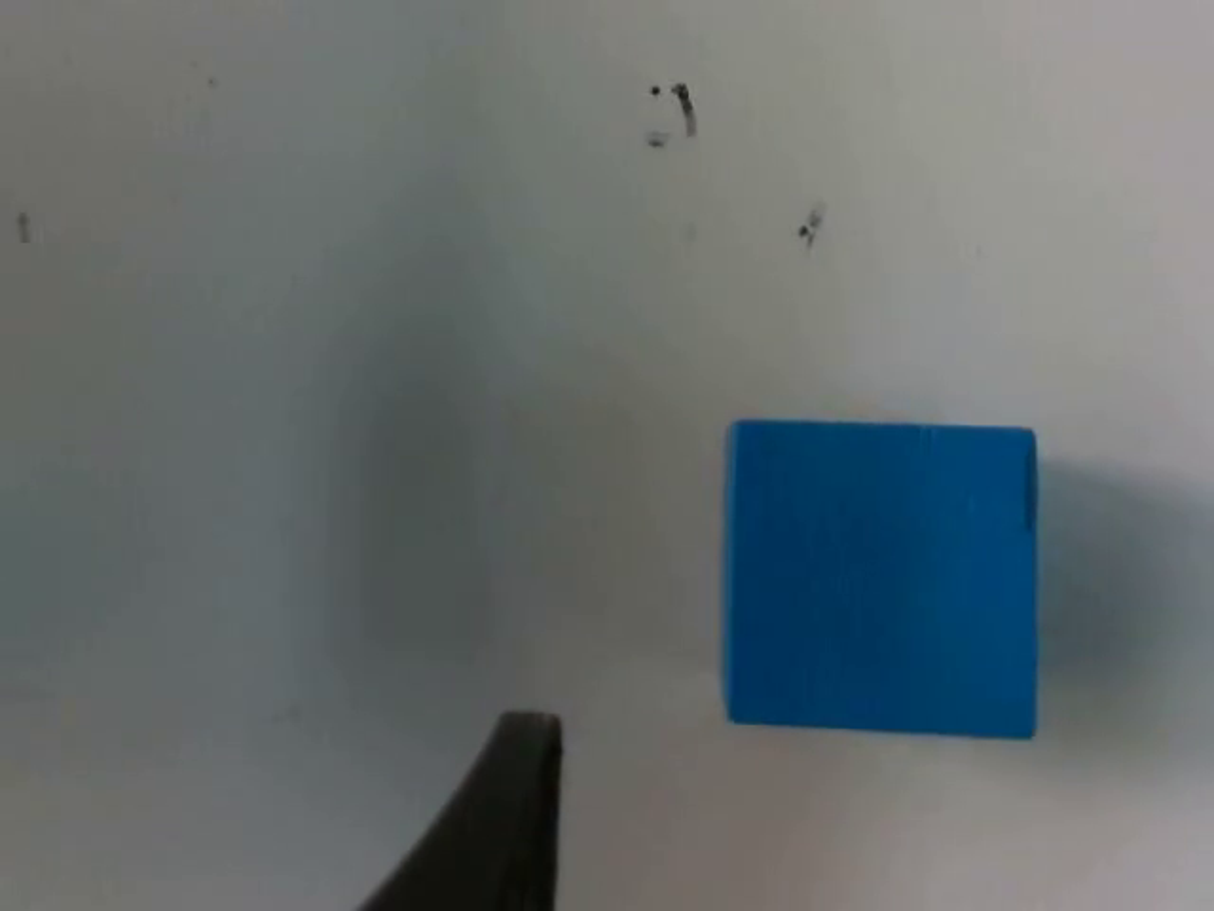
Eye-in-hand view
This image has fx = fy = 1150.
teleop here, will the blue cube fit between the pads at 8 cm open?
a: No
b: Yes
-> b
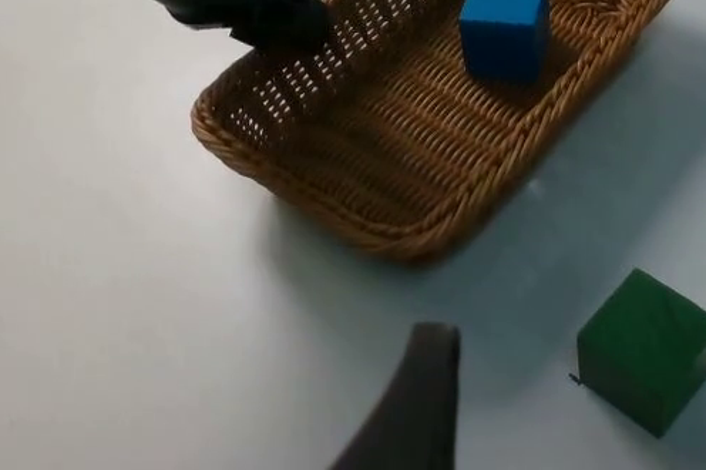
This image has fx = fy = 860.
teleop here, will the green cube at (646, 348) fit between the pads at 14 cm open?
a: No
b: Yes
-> b
